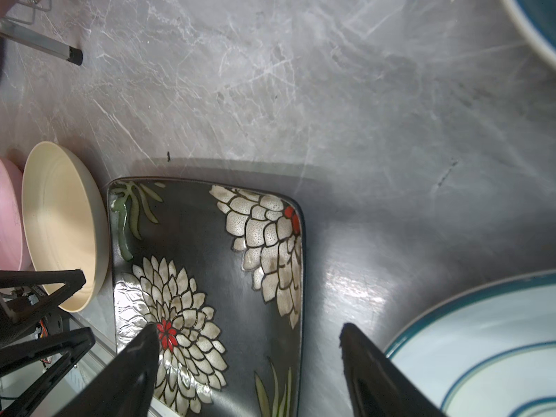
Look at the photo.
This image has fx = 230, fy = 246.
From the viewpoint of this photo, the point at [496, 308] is 11.1 centimetres away.
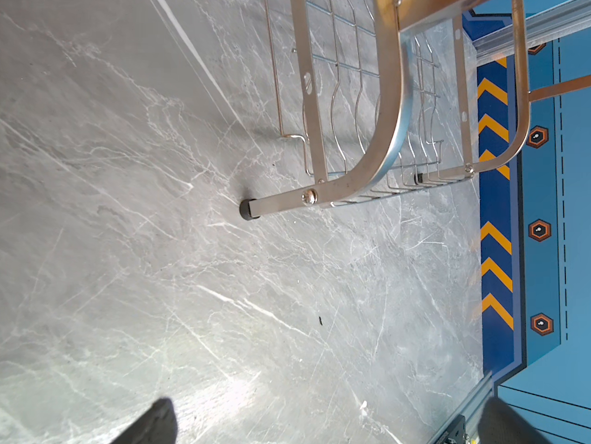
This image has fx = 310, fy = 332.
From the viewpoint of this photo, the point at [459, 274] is 57.4 centimetres away.
